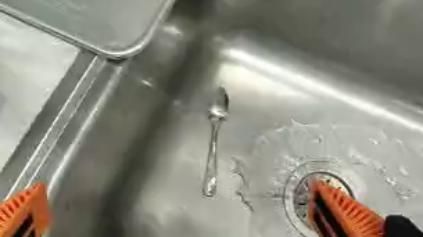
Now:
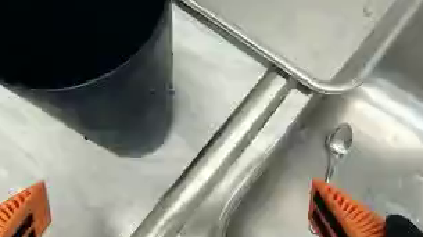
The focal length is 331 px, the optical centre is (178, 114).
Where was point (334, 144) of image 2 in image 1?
[213, 109]
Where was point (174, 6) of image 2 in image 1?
out of view
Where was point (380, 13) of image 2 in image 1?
out of view
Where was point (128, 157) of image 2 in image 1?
out of view
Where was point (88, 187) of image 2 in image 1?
out of view
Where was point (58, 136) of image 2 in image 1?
out of view
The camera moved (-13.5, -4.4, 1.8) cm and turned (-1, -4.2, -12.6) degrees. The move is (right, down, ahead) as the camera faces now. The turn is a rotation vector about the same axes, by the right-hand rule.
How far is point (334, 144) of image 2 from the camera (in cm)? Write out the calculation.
In image 1: (213, 109)
Lens distortion: small
Corrected for the turn = (213, 109) rotated by (1, 4.2, 12.6) degrees = (238, 114)
Parallax in x = 238 − 334 = -96 px
Pixels from centre = 238 − 178 = 60 px
Depth = (focal length × move right − pixels from centre × move ahead) / parallax = (331 × (-13.5) − 60 × 1.8) / (-96) = (-4468.5 − 108) / (-96) = -4576.5 / (-96) = 47.7 cm
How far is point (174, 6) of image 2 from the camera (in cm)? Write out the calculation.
In image 1: out of view, so can't triangulate
Depth by eye ≈ 32.1 cm
